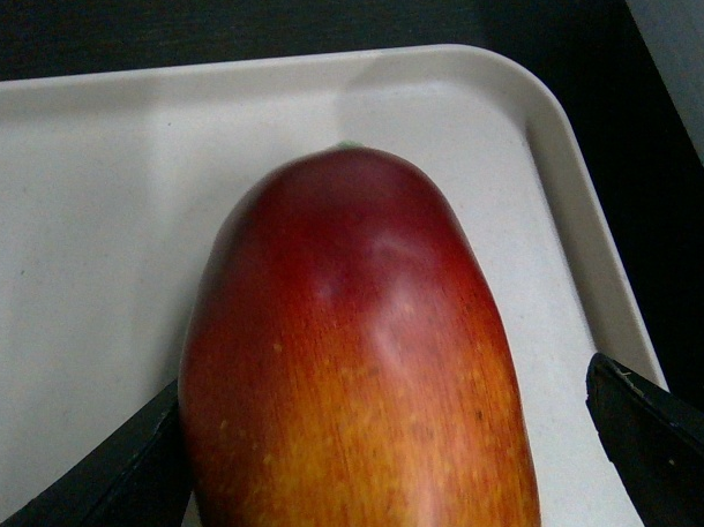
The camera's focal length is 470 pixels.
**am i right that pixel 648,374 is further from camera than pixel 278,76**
no

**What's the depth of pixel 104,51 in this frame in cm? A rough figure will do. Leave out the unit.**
14

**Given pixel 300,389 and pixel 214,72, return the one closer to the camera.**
pixel 300,389

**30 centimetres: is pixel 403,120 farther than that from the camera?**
no

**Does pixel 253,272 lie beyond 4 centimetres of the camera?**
yes

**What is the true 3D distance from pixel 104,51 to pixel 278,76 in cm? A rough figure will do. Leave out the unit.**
6

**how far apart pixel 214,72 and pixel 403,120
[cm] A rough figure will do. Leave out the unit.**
6

